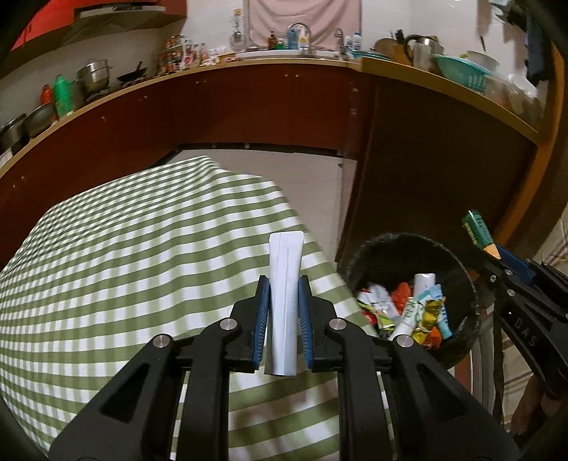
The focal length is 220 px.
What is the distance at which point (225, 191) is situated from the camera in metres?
0.289

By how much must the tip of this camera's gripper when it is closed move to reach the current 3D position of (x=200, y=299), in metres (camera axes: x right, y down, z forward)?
(-0.074, 0.026, 0.045)

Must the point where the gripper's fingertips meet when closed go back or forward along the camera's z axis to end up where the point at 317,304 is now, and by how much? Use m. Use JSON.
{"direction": "back", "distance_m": 0.037}

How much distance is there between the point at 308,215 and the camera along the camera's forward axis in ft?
3.887

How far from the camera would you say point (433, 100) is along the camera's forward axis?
347 millimetres

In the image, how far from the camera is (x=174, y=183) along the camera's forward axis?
0.351 meters

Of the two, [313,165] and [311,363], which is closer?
[311,363]

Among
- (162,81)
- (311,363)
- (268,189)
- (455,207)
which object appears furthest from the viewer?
(162,81)

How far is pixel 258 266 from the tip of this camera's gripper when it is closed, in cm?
7.3

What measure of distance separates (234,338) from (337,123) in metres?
1.675

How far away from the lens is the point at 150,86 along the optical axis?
118.7 centimetres

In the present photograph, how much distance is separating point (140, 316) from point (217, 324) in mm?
147

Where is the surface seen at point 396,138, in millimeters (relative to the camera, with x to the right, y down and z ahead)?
(266, -220, 443)

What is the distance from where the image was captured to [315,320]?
0.083m

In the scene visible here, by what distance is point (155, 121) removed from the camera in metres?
1.382

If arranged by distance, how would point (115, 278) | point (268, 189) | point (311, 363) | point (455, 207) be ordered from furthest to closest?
point (455, 207) → point (268, 189) → point (115, 278) → point (311, 363)

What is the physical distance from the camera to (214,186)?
0.298 m

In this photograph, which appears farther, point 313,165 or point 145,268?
point 313,165

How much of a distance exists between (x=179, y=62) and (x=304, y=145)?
152.4cm

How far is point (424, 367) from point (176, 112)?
2.130m

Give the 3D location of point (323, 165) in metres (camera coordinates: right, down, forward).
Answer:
(0.283, -0.487, 1.577)

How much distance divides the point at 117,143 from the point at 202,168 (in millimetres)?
1306

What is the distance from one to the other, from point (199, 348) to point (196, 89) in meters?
1.924

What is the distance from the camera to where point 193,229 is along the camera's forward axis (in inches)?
9.39

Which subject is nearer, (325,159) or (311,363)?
(311,363)

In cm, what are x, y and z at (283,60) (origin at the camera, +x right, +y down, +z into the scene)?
(-1.6, -116.6, 117.7)

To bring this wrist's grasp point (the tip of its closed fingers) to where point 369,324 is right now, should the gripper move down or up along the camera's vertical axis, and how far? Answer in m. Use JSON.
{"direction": "down", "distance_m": 0.043}
